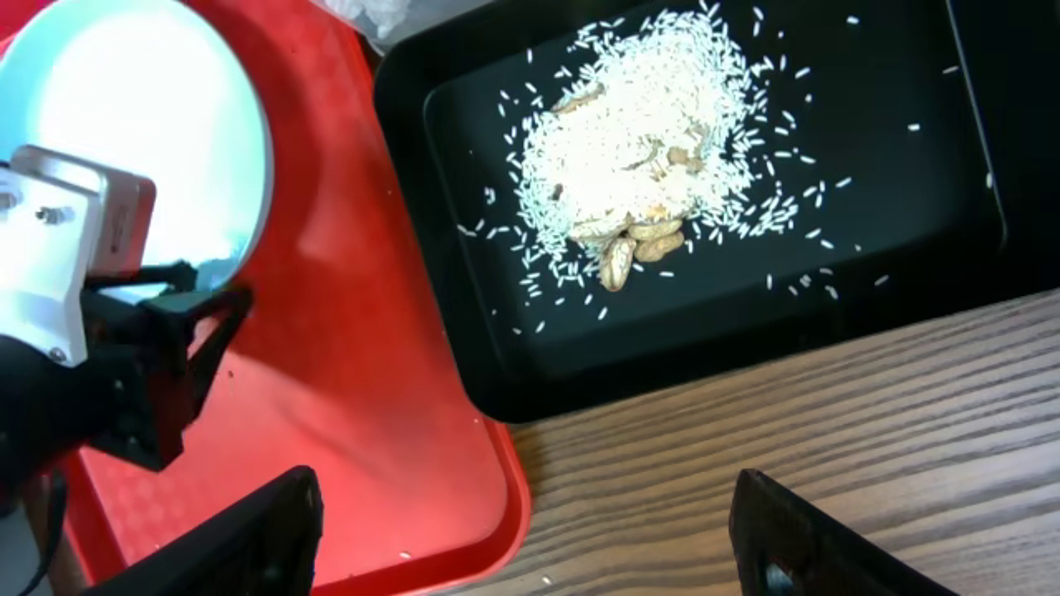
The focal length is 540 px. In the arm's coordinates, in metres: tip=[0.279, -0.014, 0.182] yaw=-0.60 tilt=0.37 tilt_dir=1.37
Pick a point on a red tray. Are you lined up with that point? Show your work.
Red tray: pixel (333, 432)
Going straight down, the gripper lands at: (580, 333)
Gap right in the image ~ -0.143 m
Gap up in the image ~ -0.065 m
Image right, in the arm's axes = (cos(yaw), sin(yaw)) = (cos(-0.60), sin(-0.60)) = (0.825, -0.565)
Image up, in the arm's axes = (-sin(yaw), cos(yaw)) = (0.565, 0.825)
Move = gap right * image right + gap up * image up = -0.143 * (0.825, -0.565) + (-0.065) * (0.565, 0.825) = (-0.155, 0.027) m
New position = tip + move = (0.279, -0.014) + (-0.155, 0.027) = (0.124, 0.013) m
Distance to move = sqrt((-0.155)**2 + 0.027**2) = 0.157 m
Lined up (within 0.02 m)? 0.157 >= 0.02, so no
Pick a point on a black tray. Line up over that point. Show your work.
Black tray: pixel (928, 282)
Going straight down, the gripper lands at: (580, 333)
Gap right in the image ~ 0.158 m
Gap up in the image ~ 0.029 m
Image right, in the arm's axes = (cos(yaw), sin(yaw)) = (cos(-0.60), sin(-0.60)) = (0.825, -0.565)
Image up, in the arm's axes = (-sin(yaw), cos(yaw)) = (0.565, 0.825)
Move = gap right * image right + gap up * image up = 0.158 * (0.825, -0.565) + 0.029 * (0.565, 0.825) = (0.147, -0.065) m
New position = tip + move = (0.279, -0.014) + (0.147, -0.065) = (0.426, -0.079) m
Distance to move = sqrt(0.147**2 + (-0.065)**2) = 0.161 m
Lined up before the move (within 0.02 m)? 0.161 >= 0.02, so no
